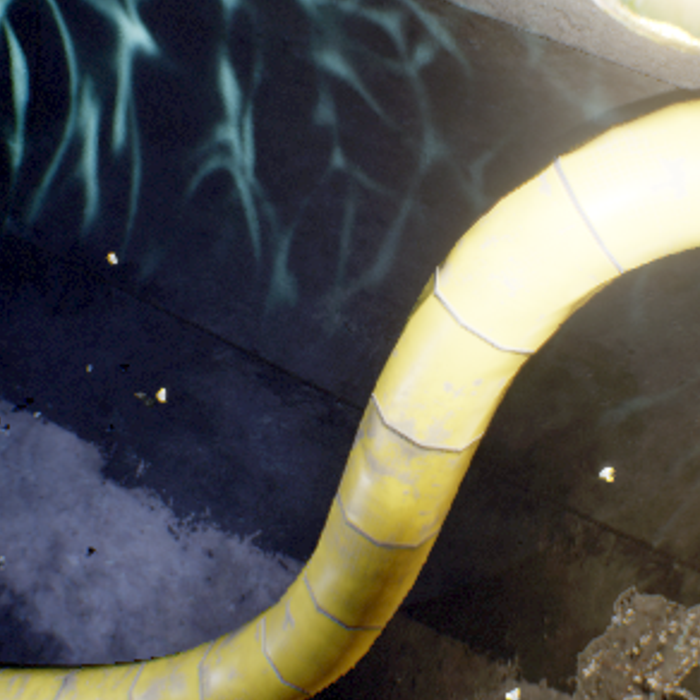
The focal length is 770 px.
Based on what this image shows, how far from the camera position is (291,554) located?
4376 mm

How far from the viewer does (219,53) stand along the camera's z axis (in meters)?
3.92

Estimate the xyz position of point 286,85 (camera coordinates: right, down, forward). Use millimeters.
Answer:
(-309, -1335, 3797)

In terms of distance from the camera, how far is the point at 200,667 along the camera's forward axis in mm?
3717

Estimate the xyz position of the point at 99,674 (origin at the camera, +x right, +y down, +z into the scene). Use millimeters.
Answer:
(-1240, 1616, 4092)

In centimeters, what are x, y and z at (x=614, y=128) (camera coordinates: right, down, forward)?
(79, -66, 219)

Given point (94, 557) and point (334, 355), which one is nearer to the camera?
point (334, 355)

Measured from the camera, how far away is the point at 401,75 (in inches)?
131

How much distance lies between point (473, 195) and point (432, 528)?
1.57 m

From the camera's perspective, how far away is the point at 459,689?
4.31 m

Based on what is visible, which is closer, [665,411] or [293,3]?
[293,3]

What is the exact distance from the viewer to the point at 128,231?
4.88 m

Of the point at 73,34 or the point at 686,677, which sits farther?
the point at 686,677

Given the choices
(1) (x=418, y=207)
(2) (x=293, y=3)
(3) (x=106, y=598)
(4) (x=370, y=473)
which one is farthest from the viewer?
(3) (x=106, y=598)

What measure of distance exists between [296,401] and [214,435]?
561 millimetres

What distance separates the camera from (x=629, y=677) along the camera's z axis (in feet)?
15.2

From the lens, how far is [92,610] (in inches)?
186

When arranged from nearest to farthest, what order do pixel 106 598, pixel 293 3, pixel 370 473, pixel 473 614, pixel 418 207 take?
pixel 370 473 → pixel 293 3 → pixel 418 207 → pixel 473 614 → pixel 106 598

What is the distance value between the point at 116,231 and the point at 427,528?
3.02 m

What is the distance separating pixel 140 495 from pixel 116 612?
0.66m

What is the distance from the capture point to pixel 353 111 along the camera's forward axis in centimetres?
364

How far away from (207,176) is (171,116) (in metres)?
0.39

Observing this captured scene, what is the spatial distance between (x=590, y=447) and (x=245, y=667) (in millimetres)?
2050
